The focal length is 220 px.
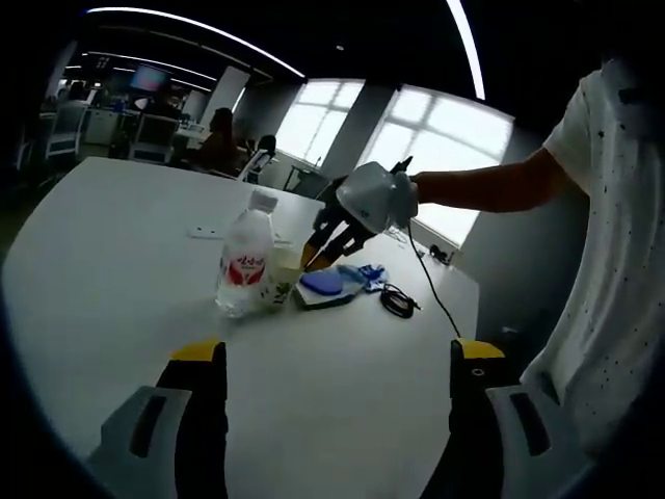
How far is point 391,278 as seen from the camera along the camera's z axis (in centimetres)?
73.2

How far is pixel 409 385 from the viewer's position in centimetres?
29.5

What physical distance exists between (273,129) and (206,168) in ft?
10.422

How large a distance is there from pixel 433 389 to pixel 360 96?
378.4 cm

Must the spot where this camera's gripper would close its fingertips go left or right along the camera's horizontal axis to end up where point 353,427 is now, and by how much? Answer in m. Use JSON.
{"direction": "right", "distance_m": 0.020}

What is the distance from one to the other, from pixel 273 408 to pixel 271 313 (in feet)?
0.530

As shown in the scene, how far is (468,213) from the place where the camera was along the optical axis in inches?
83.86

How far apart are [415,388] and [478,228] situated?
2246 mm

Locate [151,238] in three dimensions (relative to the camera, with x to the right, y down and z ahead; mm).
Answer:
(-356, -17, 301)

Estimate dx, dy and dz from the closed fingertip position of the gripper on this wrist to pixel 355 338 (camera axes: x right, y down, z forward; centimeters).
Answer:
(3.3, 10.9, 23.7)

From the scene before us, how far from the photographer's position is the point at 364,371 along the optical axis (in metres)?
0.292

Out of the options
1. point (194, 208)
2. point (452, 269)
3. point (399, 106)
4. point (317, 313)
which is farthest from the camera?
point (399, 106)

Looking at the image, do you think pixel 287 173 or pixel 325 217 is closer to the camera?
pixel 325 217

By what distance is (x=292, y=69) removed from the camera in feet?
10.772

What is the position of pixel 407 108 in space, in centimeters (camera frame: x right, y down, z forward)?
(98.2, -197.7, 254.7)

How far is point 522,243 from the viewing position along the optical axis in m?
1.693

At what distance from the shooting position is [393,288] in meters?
0.650

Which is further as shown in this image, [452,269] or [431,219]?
[431,219]

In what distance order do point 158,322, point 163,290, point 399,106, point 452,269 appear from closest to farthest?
point 158,322, point 163,290, point 452,269, point 399,106

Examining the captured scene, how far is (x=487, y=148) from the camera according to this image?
1940 mm

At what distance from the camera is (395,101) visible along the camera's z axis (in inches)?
104.32

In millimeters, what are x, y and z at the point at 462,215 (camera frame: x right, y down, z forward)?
(1402, -361, 2171)

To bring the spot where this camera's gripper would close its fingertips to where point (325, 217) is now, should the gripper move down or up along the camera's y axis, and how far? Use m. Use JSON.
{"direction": "up", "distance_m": 0.091}

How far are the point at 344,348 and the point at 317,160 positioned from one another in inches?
138.67

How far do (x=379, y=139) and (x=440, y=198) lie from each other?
294.3cm

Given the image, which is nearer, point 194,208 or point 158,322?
point 158,322

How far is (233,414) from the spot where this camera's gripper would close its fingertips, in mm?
154
